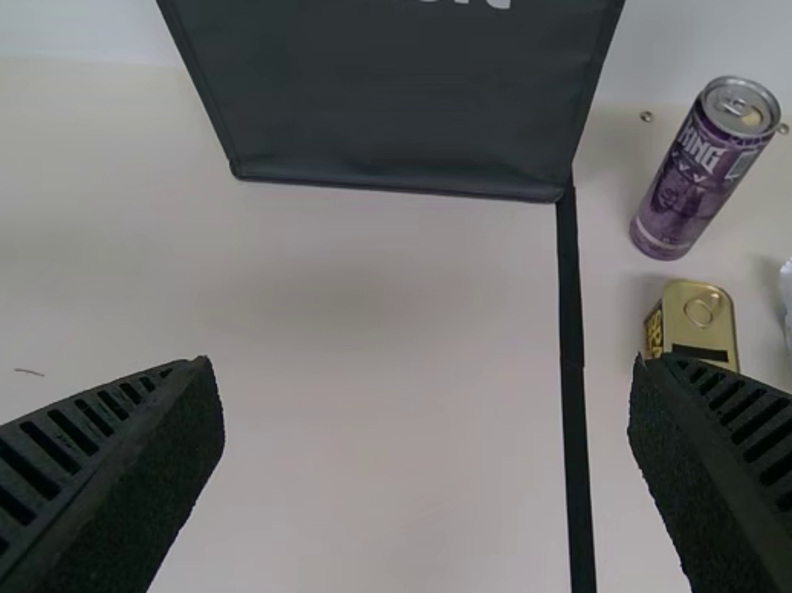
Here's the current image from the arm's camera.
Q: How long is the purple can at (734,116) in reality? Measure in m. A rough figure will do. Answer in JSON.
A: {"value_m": 0.15}
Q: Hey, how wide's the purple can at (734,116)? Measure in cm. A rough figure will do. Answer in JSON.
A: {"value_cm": 5}
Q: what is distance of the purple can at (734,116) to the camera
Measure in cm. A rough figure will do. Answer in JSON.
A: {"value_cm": 39}
